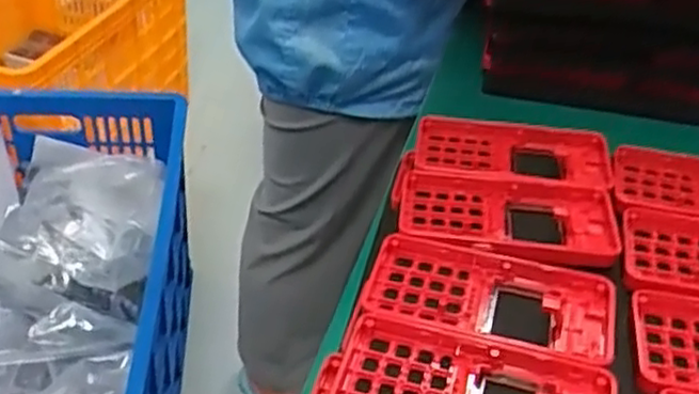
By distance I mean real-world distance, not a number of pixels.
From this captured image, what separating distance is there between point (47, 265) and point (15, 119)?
31.7cm

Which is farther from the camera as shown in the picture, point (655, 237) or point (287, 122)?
point (287, 122)

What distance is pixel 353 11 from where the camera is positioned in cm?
74.2

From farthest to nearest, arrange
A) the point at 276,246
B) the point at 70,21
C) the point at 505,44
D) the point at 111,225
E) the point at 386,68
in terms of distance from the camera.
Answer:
the point at 70,21
the point at 111,225
the point at 276,246
the point at 386,68
the point at 505,44

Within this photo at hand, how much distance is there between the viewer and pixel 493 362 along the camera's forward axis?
0.366m

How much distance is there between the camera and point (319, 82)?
0.772 metres

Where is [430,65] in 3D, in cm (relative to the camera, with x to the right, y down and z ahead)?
(8.7, -14.1, 82.0)

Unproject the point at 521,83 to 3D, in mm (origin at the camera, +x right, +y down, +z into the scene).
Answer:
(152, -101, 682)

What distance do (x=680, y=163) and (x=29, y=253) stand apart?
0.894 meters

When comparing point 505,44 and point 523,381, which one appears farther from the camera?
point 505,44

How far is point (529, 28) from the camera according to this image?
661 mm

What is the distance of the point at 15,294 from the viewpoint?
1.087 meters

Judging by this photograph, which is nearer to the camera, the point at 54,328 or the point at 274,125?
the point at 274,125

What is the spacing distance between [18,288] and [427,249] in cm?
85.2

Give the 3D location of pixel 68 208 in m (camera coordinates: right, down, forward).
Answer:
(-0.454, 0.019, 1.196)

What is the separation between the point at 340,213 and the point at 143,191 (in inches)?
15.91

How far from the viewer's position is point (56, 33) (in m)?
1.946

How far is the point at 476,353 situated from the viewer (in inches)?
14.50

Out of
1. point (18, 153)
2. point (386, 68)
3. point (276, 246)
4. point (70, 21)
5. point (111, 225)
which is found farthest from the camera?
point (70, 21)

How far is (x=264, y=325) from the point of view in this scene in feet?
3.791

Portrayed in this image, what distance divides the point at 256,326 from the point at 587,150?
2.450 ft

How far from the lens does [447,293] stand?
406 millimetres

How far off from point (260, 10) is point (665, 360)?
0.512 metres
